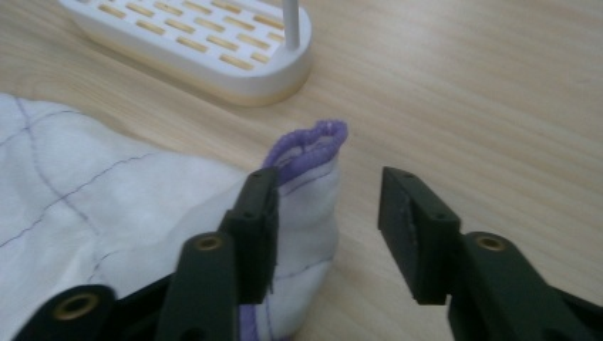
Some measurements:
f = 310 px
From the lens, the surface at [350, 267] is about 0.144 m away.
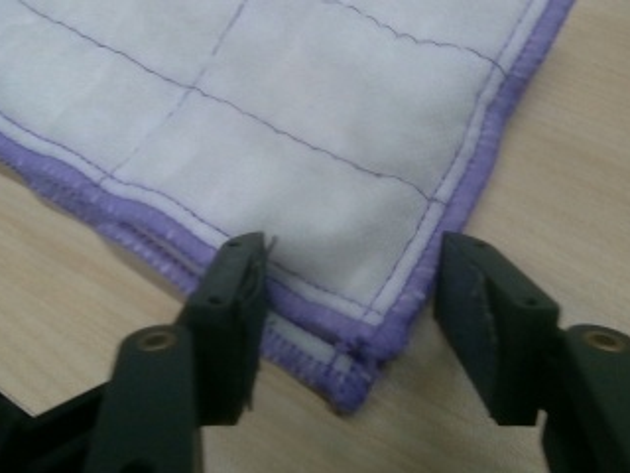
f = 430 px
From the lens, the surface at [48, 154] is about 0.127 m away.
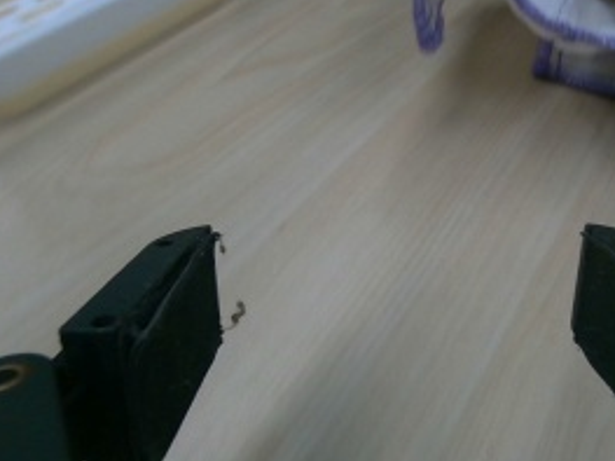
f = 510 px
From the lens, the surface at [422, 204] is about 0.183 m away.
